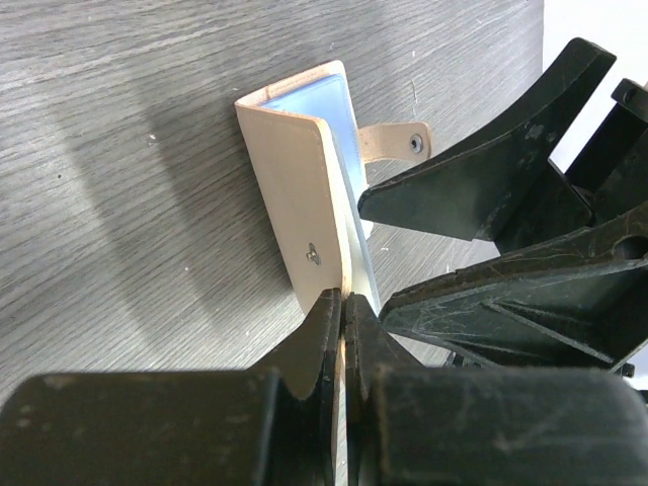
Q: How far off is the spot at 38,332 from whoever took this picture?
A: ~14cm
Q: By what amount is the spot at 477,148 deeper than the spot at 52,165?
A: ~5cm
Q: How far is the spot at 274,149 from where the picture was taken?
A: ~16cm
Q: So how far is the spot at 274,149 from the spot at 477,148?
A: ~9cm
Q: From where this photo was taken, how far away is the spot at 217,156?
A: ~19cm
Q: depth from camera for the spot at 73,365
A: ~15cm
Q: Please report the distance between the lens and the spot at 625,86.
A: ~17cm
